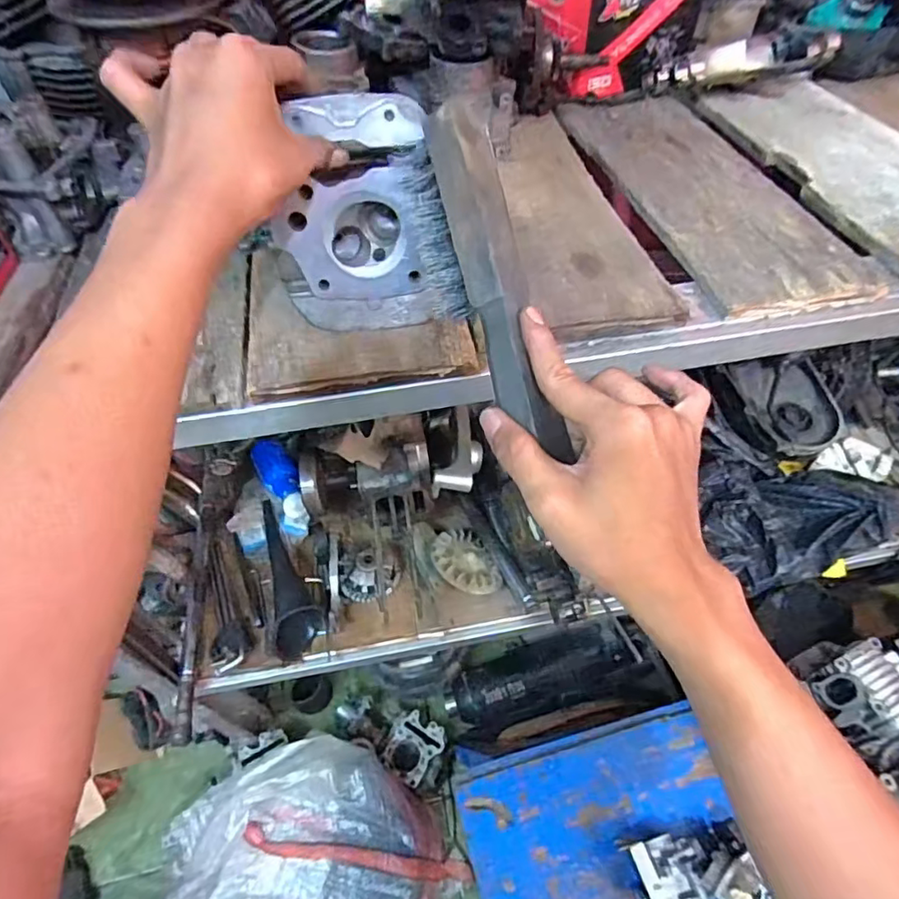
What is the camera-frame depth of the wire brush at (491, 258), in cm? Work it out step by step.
Edges: (453, 98), (544, 449)
Physical span across the line of sight ≈ 19.3 cm
Span in the image = √((544 − 453)² + (449 − 98)²) = 363 px
Focal length ≈ 580 px
Distance from the camera = focal length × physical span ÷ span in the image = 580 × 19.3 ÷ 363 = 30.8 cm
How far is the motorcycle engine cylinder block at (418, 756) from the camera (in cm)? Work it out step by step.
Edges: (416, 709), (416, 791)
Physical span across the line of sight ≈ 17.1 cm
Span in the image = 791 − 709 = 82 px
Distance from the camera = focal length × physical span ÷ span in the image = 580 × 17.1 ÷ 82 = 121.0 cm
